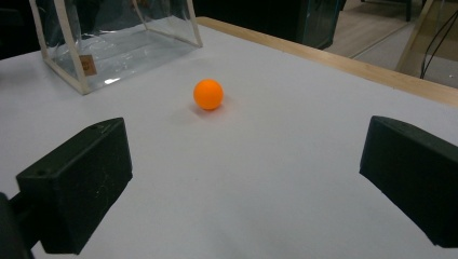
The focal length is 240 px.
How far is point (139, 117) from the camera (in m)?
0.319
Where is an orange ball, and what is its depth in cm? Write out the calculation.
Location: (209, 94)
Edges: (193, 94), (223, 94)
Span in the image = 223 - 193 = 30 px
True span ≈ 3.8 cm
Depth = focal length * true span / span in the image = 240 * 3.8 / 30 = 30.4 cm
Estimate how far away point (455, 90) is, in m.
0.363
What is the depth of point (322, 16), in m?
1.845
